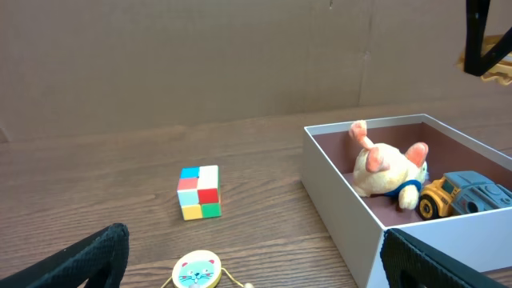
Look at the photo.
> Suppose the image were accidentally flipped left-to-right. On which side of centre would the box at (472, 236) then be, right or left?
left
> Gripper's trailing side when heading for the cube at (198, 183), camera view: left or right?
right
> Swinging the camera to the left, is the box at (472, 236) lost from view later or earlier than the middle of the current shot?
earlier
